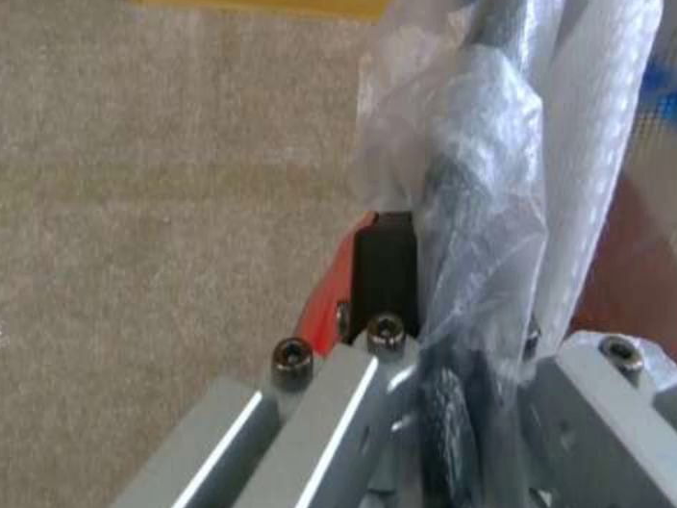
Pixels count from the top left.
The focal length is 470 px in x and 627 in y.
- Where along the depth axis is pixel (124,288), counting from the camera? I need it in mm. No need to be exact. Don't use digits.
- four hundred eighty-nine millimetres
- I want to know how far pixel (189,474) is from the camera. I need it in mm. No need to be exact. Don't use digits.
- seventy-six millimetres
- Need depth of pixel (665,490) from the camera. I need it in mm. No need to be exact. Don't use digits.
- sixty-two millimetres
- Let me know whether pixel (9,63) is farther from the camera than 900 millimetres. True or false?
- false
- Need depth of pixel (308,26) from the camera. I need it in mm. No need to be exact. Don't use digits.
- seven hundred one millimetres
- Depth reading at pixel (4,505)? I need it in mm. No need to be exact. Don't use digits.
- three hundred ninety-nine millimetres
